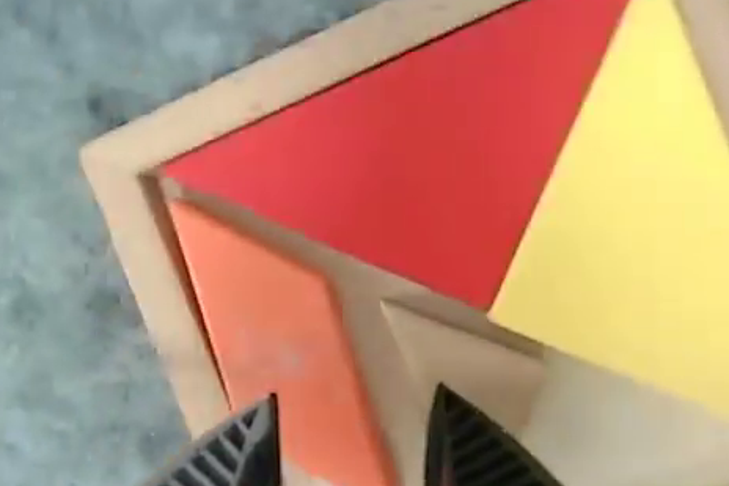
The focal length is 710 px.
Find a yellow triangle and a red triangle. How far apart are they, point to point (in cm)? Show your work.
Yellow triangle: at (654, 235), depth ≈ 13.2 cm
Red triangle: at (434, 158), depth ≈ 13.5 cm
Gap in the image plane ≈ 4.3 cm
Depth gap = 13.5 - 13.2 = 0.3 cm
Straight-line distance = √(gap in the image plane² + depth gap²) = √(4.3² + 0.3²) = 4.3 cm
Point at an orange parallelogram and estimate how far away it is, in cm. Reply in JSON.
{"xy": [285, 353], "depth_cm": 14.4}
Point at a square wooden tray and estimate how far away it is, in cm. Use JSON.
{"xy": [128, 211], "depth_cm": 14.6}
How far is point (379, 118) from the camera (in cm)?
13.6
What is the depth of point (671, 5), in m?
0.130
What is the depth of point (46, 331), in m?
0.159
